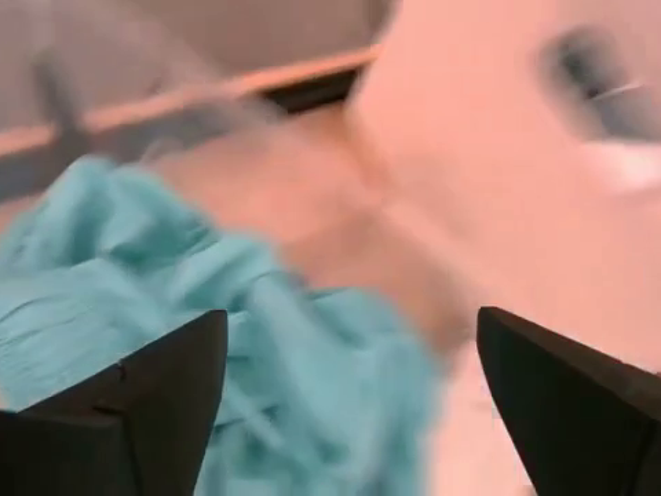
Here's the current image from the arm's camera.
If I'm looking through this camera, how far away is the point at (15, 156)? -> roughly 11 inches
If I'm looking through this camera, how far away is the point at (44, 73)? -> roughly 12 inches
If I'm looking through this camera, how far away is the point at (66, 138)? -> roughly 12 inches
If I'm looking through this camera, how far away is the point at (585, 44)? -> roughly 8 inches
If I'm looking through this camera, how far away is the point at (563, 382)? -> roughly 3 inches
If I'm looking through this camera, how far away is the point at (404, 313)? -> roughly 14 inches
